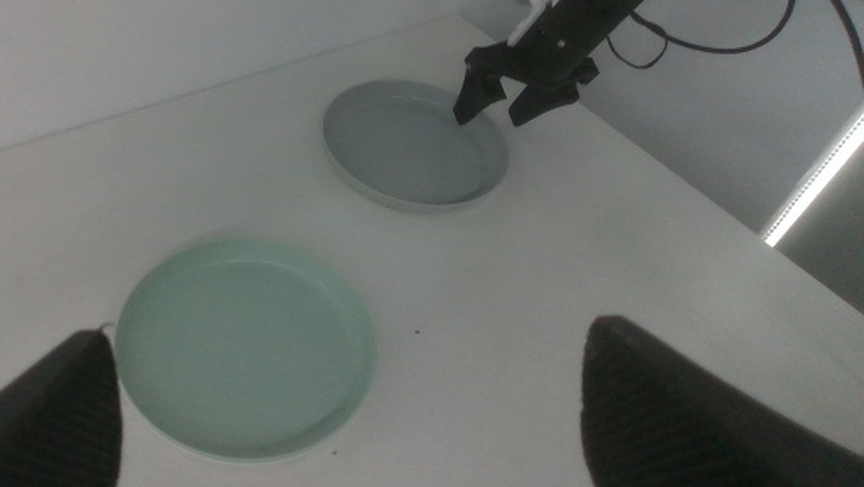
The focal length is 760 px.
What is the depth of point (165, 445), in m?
0.505
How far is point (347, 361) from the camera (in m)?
0.564
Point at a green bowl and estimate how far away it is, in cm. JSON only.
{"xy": [245, 344], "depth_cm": 56.3}
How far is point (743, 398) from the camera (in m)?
0.090
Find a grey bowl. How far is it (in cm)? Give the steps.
Position in the image: (413, 147)
Edge pixels: (325, 143), (506, 143)
Apparent size = 506 - 325 = 181 px
Actual size ~ 17.8 cm
Distance = focal length * actual size / apparent size = 760 * 17.8 / 181 = 74.7 cm
